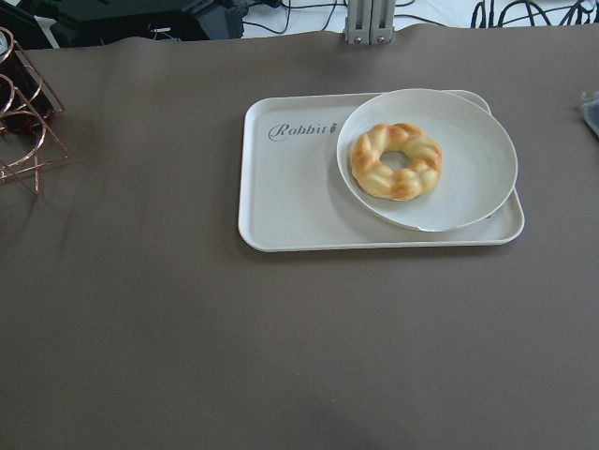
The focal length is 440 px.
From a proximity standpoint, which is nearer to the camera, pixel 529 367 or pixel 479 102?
pixel 529 367

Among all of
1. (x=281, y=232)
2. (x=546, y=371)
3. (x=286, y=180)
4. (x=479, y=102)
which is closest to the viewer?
(x=546, y=371)

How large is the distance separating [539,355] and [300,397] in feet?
0.74

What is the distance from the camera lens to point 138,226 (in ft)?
1.63

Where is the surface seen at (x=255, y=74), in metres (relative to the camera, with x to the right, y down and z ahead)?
(-0.063, -0.214, 0.609)

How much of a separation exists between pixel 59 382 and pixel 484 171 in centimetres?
49.6

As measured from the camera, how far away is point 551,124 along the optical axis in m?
0.54

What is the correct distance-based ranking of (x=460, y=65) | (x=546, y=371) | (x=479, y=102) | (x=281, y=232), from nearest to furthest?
(x=546, y=371) → (x=281, y=232) → (x=479, y=102) → (x=460, y=65)

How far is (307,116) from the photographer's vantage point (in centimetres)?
56.3

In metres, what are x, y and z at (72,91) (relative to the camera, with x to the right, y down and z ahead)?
(-0.321, -0.192, 0.613)

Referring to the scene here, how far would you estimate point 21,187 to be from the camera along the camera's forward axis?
0.54m

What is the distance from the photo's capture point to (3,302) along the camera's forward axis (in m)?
0.46

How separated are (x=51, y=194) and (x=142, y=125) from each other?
0.14 metres

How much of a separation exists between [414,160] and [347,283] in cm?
16.0

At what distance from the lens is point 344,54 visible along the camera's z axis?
0.62 m

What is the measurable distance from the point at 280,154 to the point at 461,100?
0.23 m

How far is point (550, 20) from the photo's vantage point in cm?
70.0

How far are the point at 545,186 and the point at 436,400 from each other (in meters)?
0.28

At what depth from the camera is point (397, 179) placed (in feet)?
1.55

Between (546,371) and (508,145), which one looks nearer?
(546,371)

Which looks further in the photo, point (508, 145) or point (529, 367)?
point (508, 145)

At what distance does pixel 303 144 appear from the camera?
540mm

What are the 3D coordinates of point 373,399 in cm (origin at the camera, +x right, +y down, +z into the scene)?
(6.7, 15.5, 39.3)
